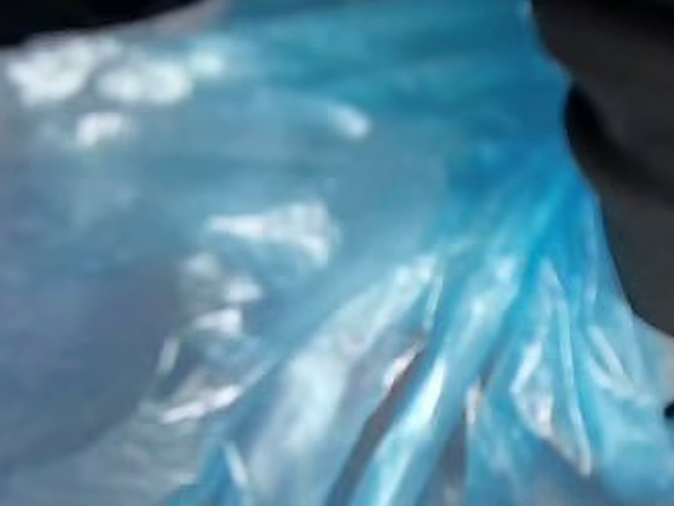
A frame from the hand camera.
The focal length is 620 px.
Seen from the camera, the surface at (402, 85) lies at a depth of 0.090 metres.
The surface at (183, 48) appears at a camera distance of 0.094 metres.
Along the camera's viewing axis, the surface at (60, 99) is 0.099 metres out.
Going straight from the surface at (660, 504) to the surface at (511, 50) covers 0.085 metres.
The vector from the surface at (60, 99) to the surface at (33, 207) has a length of 0.017 metres.
